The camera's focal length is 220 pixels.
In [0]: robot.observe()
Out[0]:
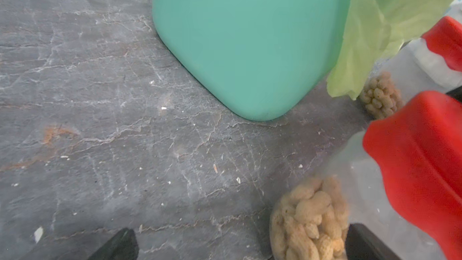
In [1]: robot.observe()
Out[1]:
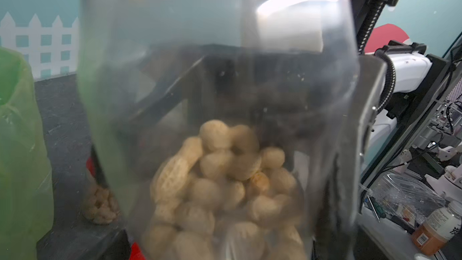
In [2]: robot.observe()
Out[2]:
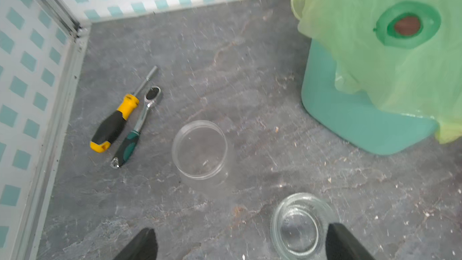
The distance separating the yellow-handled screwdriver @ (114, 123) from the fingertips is 36.5 centimeters.
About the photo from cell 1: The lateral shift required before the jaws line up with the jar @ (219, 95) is 0.6 centimeters to the left.
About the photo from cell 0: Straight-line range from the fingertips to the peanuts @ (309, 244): 5.5 centimeters.
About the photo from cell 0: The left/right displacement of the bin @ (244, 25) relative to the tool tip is 0.4 centimeters to the right.
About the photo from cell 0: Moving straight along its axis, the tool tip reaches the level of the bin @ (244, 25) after 10.2 centimeters.
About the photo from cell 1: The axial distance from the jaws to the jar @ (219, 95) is 0.9 centimeters.
